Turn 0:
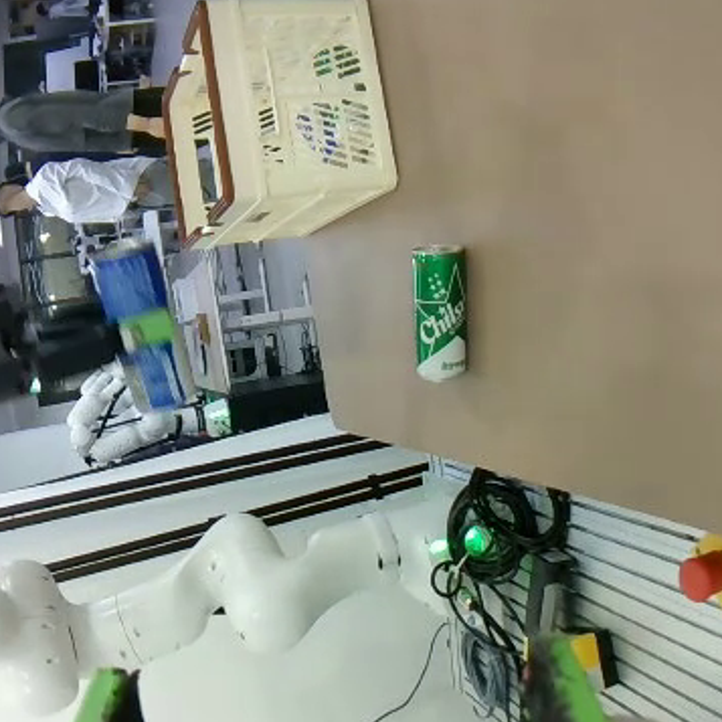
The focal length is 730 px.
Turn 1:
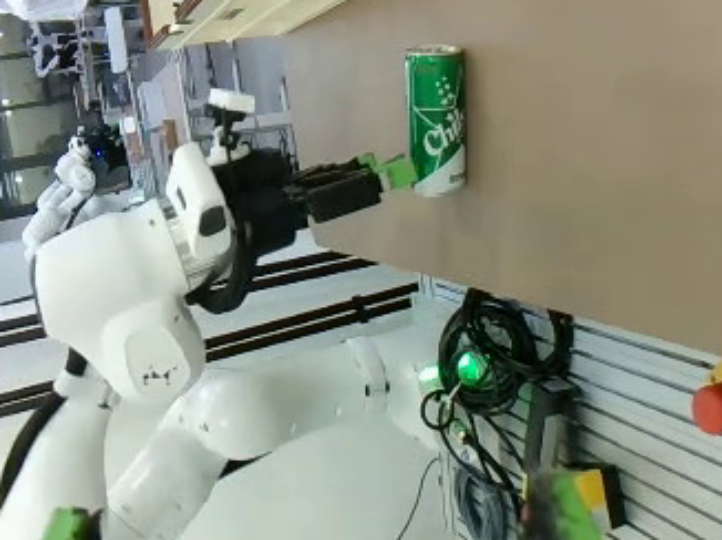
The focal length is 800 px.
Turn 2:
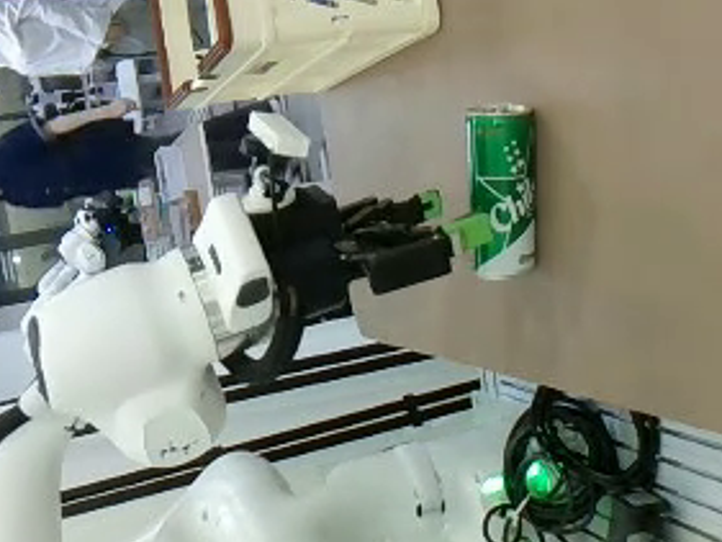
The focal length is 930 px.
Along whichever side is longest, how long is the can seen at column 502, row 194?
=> The longest visible dimension of the can seen at column 502, row 194 is 13.7 centimetres.
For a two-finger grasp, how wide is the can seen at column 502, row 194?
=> For the can seen at column 502, row 194, the width is 5.1 centimetres.
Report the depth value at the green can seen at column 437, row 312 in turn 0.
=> The green can seen at column 437, row 312 in turn 0 lies at roughly 71.1 centimetres from the camera.
